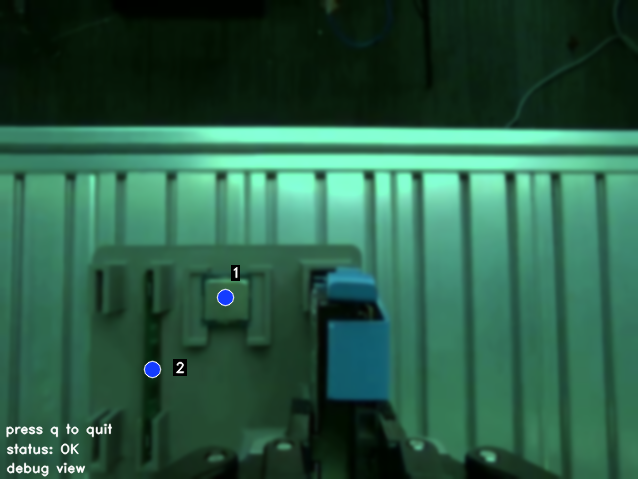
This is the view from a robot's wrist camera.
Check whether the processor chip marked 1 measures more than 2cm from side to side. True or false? true
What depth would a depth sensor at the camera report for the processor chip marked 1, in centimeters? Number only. 28.9
